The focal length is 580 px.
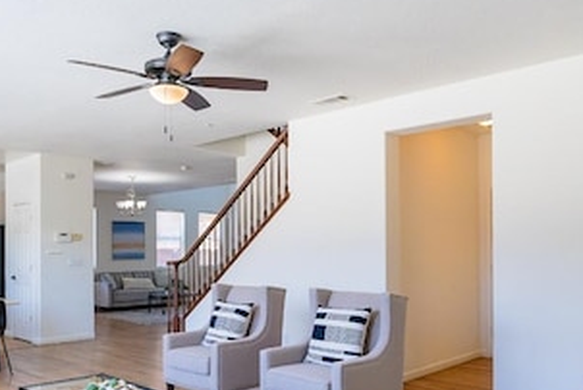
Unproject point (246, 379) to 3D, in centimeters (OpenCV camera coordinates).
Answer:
(-36, 145, 437)

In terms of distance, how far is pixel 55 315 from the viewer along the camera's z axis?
760 cm

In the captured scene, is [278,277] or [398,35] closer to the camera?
[398,35]

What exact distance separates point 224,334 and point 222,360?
0.42m

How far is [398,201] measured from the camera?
5450 mm

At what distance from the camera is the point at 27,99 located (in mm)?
5063

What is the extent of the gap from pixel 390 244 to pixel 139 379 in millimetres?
2740

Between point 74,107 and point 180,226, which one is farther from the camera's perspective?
point 180,226

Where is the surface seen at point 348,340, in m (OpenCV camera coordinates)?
(0.39, 1.02, 3.93)

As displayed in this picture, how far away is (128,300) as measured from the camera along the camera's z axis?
1169 centimetres

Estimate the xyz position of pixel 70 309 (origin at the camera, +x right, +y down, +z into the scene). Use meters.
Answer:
(-3.10, 1.62, 7.76)

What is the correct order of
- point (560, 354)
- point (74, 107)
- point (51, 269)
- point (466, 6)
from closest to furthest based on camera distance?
point (466, 6), point (560, 354), point (74, 107), point (51, 269)

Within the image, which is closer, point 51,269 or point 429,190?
point 429,190

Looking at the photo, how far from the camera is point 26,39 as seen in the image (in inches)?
145

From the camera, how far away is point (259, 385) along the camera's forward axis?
13.9 ft

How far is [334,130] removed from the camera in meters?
5.75

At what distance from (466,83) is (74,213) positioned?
559 cm

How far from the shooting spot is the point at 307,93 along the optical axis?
5103 mm

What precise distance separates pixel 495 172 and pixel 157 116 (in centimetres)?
321

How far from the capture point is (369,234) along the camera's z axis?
5.35m

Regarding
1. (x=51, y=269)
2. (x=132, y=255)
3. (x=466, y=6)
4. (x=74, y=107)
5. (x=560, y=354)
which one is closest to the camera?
(x=466, y=6)

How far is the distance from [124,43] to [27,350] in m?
4.94

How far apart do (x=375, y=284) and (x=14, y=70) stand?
3475mm
